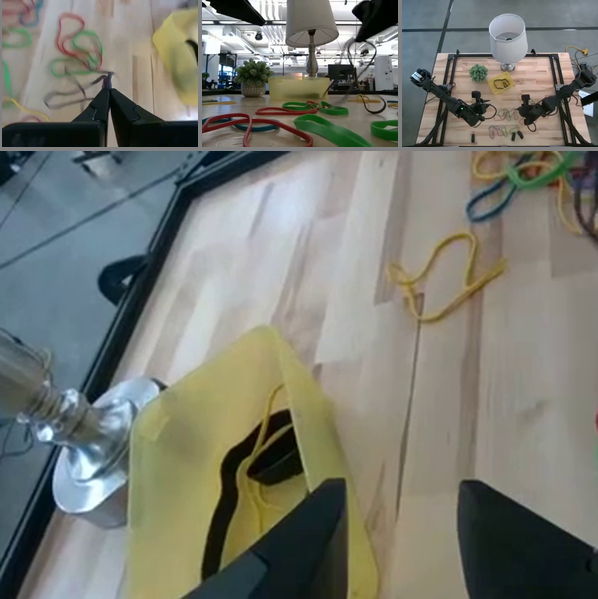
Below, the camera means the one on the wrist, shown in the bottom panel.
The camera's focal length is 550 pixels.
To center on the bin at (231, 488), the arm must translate left.
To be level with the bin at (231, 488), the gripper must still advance 24 centimetres.
